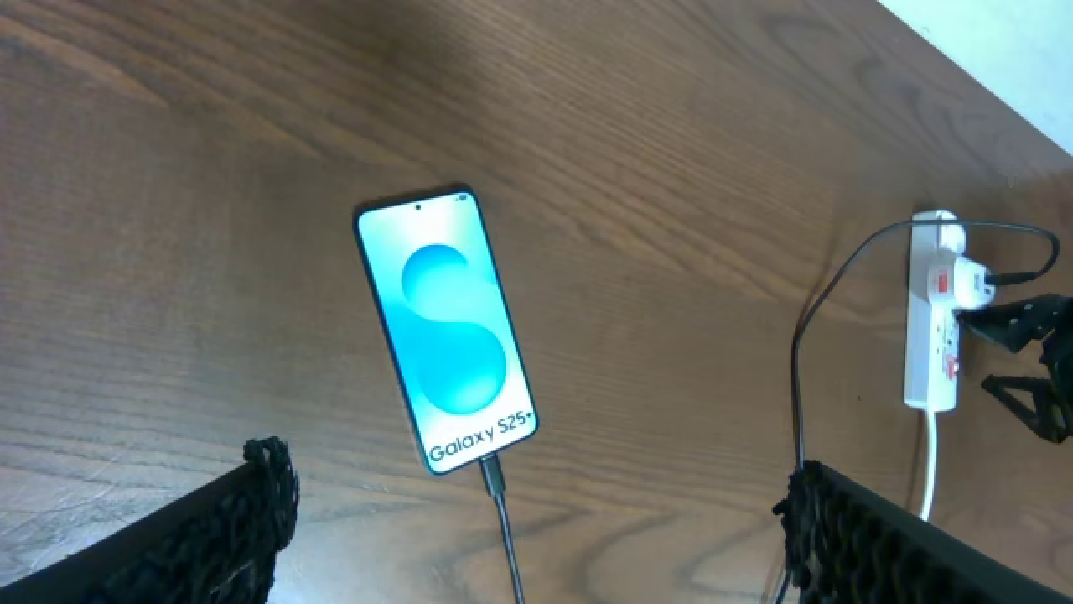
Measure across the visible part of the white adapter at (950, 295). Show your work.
Physical span ≈ 18.8 cm
Endpoints: (946, 410), (954, 226)
Span in the image = √((954 − 946)² + (410 − 226)²) = 184 px
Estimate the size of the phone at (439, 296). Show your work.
Physical span ≈ 15.9 cm
Endpoints: (410, 195), (484, 454)
Span in the image = √((484 − 410)² + (454 − 195)²) = 269 px
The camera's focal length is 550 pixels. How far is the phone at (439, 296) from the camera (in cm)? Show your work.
Distance = focal length × physical span ÷ span in the image = 550 × 15.9 ÷ 269 = 32.5 cm
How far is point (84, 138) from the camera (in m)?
0.25
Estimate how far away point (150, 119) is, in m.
0.26
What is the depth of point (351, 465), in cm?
29.6
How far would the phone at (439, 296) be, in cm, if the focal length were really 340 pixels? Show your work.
Distance = focal length × physical span ÷ span in the image = 340 × 15.9 ÷ 269 = 20.1 cm
